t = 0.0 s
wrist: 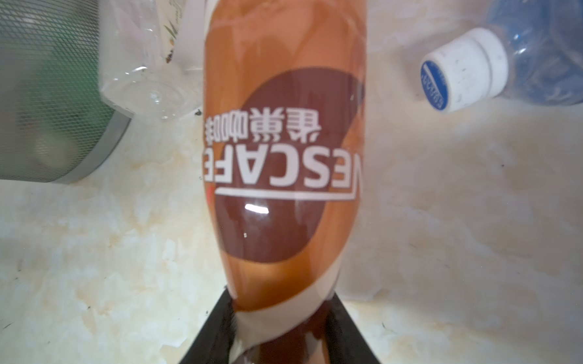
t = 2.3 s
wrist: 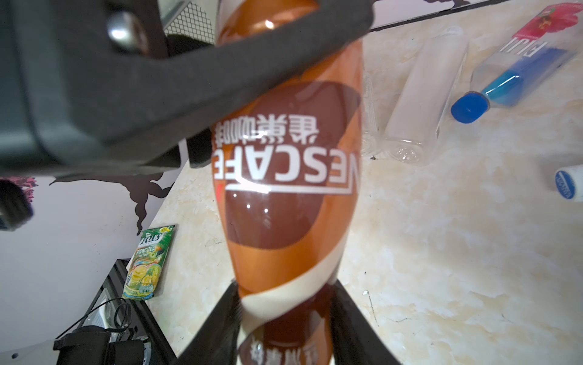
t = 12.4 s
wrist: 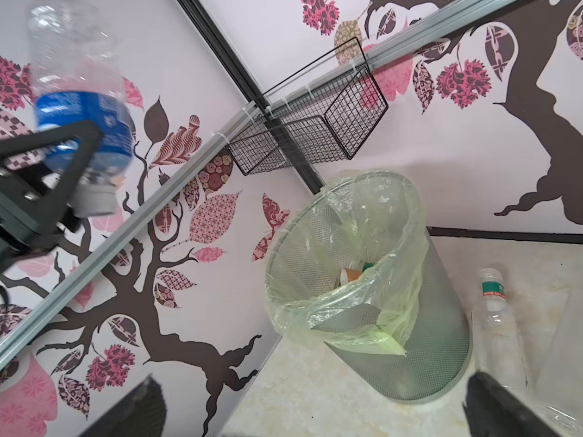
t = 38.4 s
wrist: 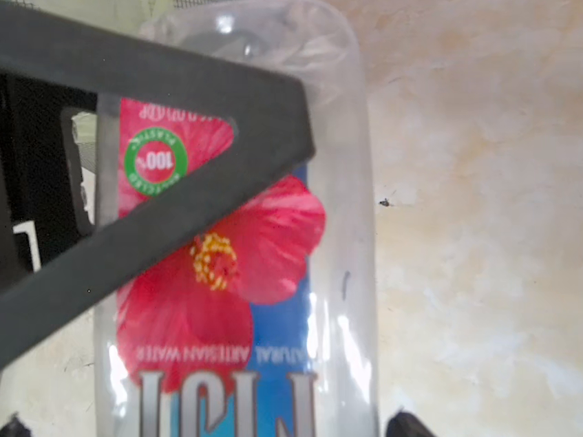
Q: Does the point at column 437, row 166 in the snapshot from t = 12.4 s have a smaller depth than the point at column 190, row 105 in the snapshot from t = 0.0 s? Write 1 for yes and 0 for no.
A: 0
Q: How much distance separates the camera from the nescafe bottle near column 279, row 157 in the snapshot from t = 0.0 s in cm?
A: 5.5 centimetres.
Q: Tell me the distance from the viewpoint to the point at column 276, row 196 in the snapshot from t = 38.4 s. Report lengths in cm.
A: 9.2 centimetres.
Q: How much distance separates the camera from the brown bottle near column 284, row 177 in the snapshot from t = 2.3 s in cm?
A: 5.8 centimetres.
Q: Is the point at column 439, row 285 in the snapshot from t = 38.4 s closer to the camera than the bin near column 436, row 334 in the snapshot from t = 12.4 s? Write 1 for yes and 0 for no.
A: 1
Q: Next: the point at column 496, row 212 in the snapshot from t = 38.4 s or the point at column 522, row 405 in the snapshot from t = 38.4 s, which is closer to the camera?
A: The point at column 522, row 405 in the snapshot from t = 38.4 s.
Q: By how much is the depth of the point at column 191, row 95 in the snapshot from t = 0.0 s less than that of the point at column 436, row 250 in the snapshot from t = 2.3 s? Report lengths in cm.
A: 5.2 centimetres.
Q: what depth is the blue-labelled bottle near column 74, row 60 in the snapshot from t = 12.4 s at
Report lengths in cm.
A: 26.1 centimetres.
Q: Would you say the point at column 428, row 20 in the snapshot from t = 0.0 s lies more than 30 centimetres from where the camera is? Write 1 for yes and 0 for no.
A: 0
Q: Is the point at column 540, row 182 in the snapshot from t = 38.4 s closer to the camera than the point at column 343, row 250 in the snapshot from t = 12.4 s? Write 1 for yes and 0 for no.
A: 1
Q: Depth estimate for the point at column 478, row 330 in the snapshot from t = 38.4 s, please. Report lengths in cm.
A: 32.7 centimetres.
